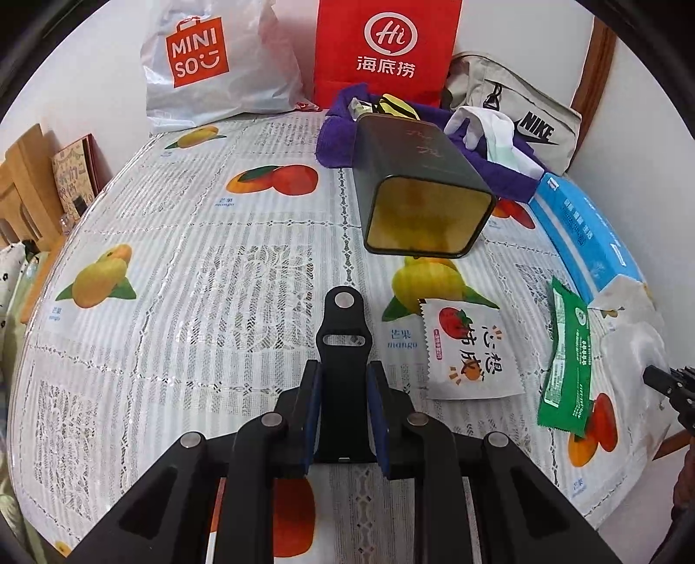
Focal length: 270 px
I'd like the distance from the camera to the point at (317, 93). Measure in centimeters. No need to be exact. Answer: 35 cm
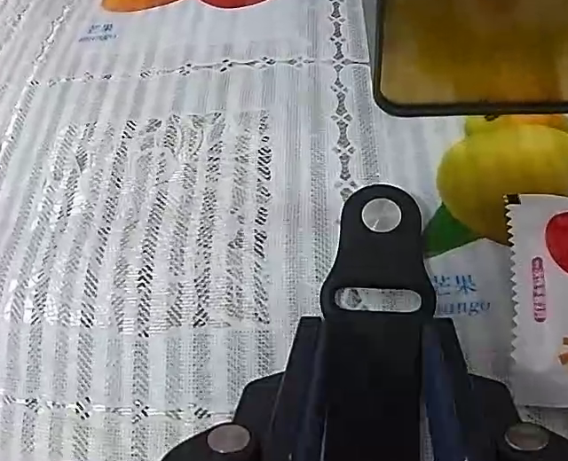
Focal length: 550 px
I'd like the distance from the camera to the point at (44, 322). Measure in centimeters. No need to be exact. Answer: 14 cm
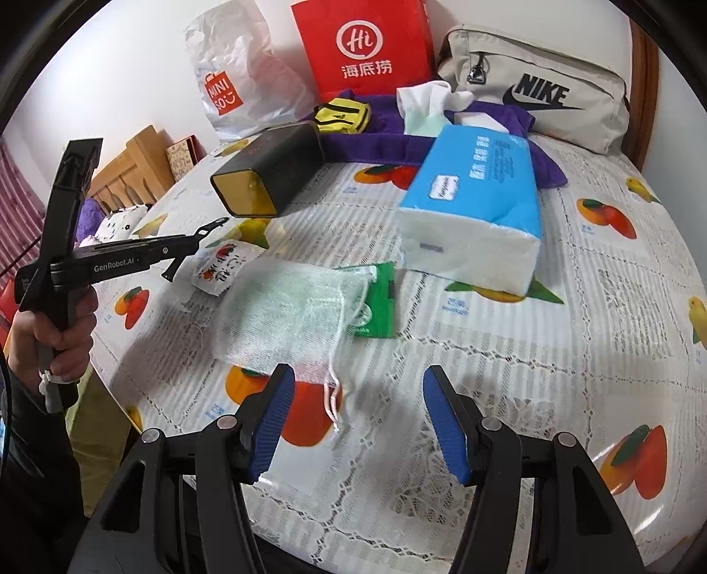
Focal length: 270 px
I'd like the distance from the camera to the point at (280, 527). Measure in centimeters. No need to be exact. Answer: 11 cm
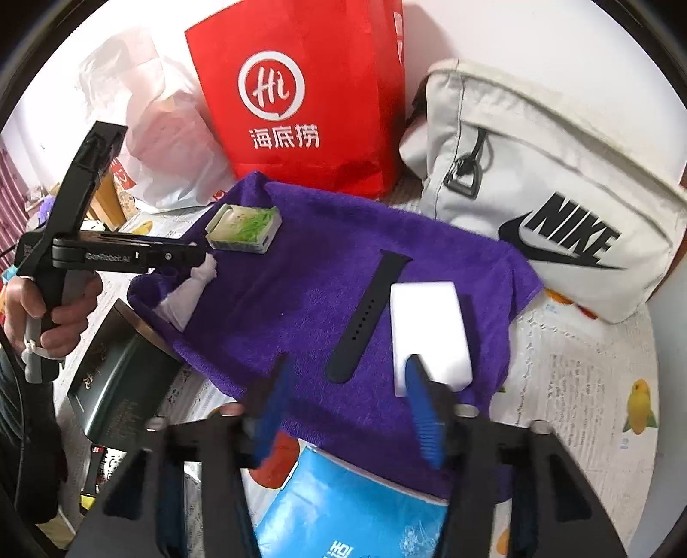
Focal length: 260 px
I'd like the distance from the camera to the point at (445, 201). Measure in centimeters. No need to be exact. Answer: 22 cm
